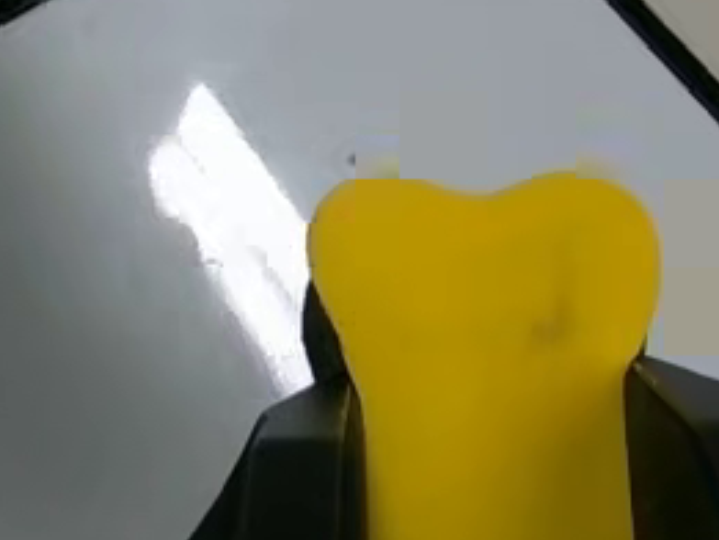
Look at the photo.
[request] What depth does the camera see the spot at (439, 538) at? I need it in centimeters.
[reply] approx. 9.0 centimeters
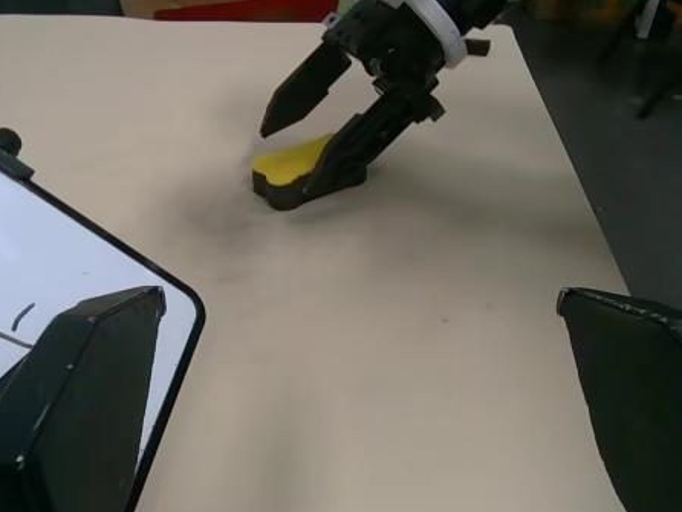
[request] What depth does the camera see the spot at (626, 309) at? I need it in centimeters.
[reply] approx. 8.6 centimeters
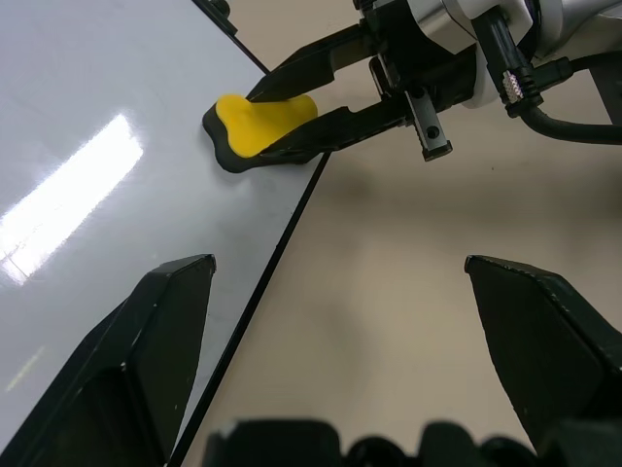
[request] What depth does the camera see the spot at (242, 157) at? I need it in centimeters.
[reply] approx. 19.0 centimeters
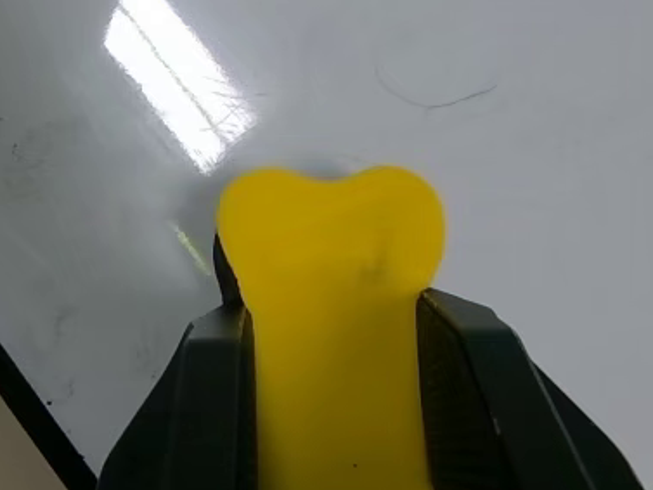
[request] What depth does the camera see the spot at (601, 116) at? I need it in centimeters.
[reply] approx. 12.6 centimeters
